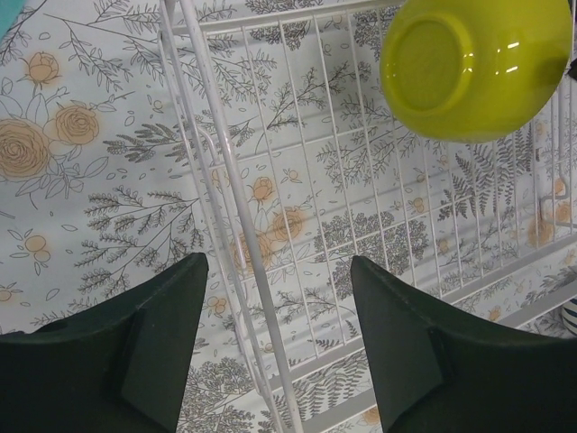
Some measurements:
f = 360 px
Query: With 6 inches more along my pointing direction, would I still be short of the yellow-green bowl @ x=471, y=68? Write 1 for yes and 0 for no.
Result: 0
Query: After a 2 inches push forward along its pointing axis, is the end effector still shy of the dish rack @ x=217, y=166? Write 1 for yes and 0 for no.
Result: 1
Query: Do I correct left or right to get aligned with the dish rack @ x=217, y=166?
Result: left
